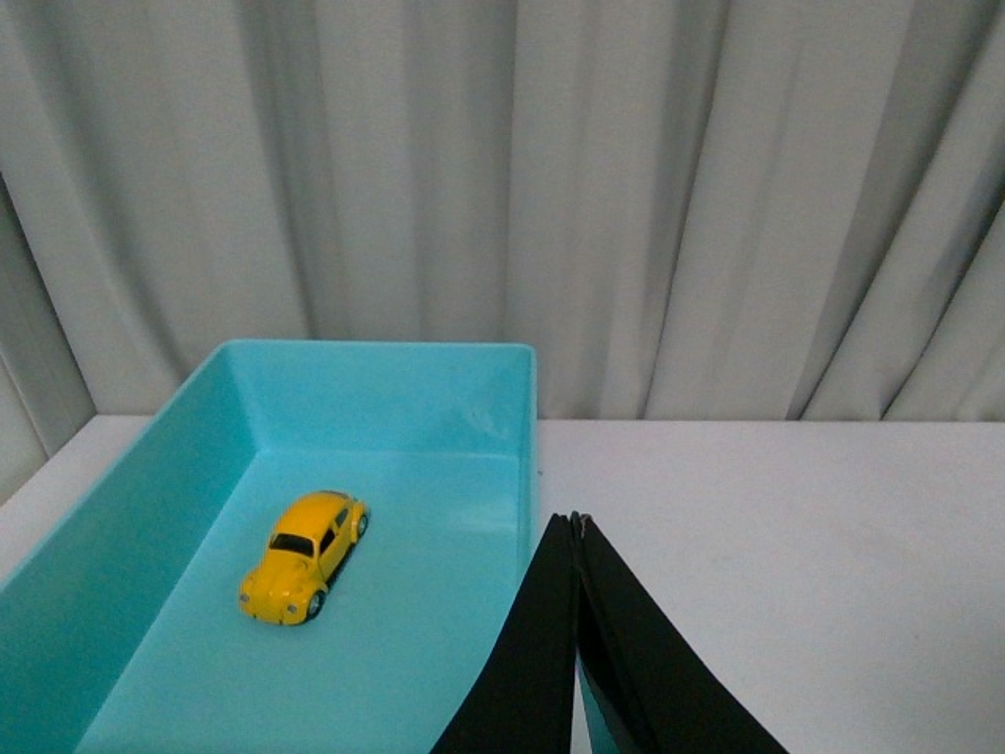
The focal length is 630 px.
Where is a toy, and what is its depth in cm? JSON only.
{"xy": [322, 525], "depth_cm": 40.1}
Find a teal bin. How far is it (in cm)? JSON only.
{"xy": [131, 652], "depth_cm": 36.3}
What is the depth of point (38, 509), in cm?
47.7
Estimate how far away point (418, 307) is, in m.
0.510
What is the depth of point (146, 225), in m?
0.481
